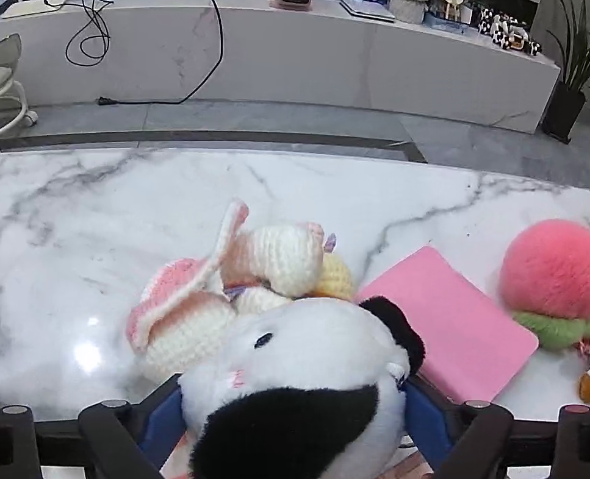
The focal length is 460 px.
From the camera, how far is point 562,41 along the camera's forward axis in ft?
5.161

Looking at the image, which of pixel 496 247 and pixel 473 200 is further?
pixel 473 200

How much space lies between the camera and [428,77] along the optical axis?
4.595 ft

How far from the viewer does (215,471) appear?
0.347 feet

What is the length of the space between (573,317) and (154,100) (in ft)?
4.311

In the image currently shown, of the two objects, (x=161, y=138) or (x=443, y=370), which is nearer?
(x=443, y=370)

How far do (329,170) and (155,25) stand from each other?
1.034 metres

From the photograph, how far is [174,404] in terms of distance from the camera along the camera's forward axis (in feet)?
0.394

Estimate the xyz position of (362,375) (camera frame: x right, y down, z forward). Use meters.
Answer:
(0.018, 0.037, 0.119)

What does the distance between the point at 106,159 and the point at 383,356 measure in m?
0.323

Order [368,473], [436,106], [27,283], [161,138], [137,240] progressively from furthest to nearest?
[436,106] → [161,138] → [137,240] → [27,283] → [368,473]

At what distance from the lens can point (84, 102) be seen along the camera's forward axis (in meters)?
1.267

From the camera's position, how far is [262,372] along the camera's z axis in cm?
11.9

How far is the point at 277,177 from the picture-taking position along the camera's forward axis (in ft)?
1.241

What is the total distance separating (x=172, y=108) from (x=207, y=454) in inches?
51.75

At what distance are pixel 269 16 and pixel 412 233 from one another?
107.5cm

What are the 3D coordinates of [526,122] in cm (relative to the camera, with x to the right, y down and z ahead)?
(88.2, -46.5, 155.4)

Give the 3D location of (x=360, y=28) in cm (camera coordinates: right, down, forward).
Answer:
(19.6, -63.8, 126.4)

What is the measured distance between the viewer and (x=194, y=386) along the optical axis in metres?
0.124

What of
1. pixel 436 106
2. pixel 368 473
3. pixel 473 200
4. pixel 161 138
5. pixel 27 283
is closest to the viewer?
pixel 368 473

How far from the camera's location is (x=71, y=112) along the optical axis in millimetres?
1226

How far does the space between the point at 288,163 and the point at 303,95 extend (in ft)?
3.502

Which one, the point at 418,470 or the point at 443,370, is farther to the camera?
the point at 443,370
